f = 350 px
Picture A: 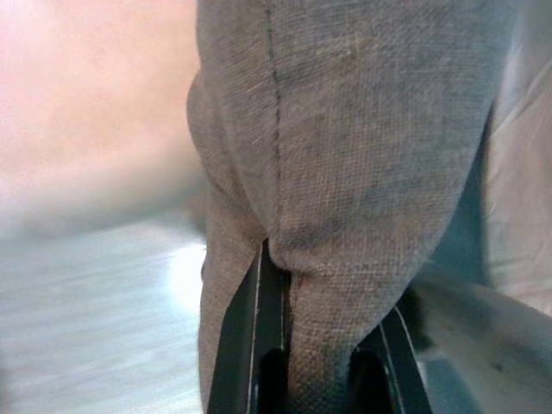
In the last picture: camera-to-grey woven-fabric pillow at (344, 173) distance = 7 centimeters.
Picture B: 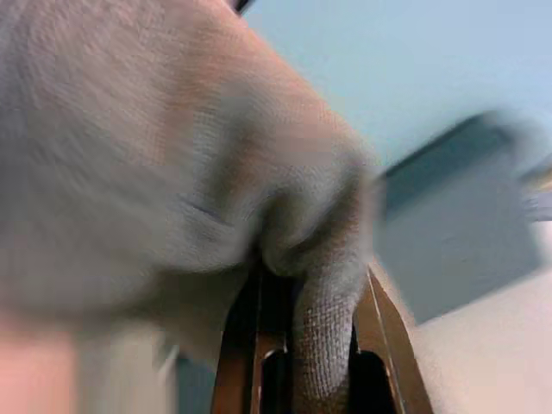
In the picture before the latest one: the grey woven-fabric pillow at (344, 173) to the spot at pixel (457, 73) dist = 3 centimeters.
